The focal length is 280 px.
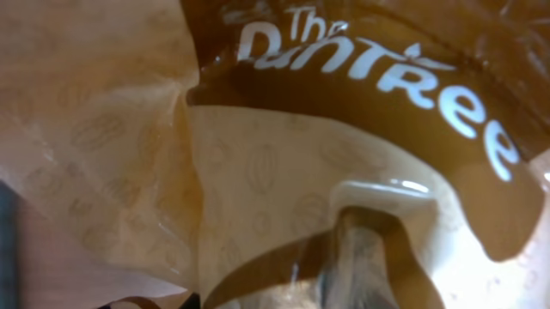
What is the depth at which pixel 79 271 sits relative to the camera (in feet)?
1.180

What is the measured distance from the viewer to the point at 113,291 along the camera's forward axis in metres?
0.369

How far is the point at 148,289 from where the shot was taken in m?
0.377

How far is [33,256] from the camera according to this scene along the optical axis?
1.143 feet

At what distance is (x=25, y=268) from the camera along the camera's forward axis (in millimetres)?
347

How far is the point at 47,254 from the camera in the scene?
352mm

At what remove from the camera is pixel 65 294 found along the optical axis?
357 mm

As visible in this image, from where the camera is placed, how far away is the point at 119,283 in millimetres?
370

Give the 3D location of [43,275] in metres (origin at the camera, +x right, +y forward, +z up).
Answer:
(-0.297, 0.351, -0.152)

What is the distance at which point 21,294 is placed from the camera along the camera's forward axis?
1.137ft
